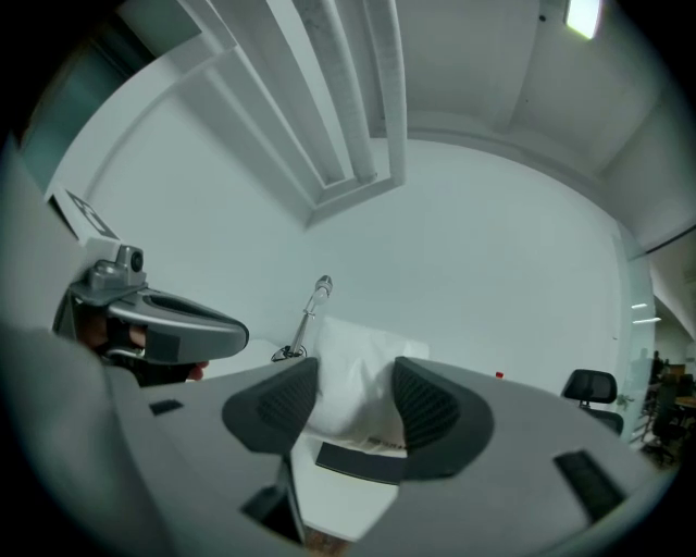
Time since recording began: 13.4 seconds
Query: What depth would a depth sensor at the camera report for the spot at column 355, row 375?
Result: 4.2 inches.
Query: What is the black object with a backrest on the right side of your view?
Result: An office chair
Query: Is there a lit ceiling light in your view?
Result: Yes, at the top right.
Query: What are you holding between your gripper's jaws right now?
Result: Nothing appears to be held, as the jaws are open.
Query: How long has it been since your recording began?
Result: It has been 13.4 seconds since the recording began.
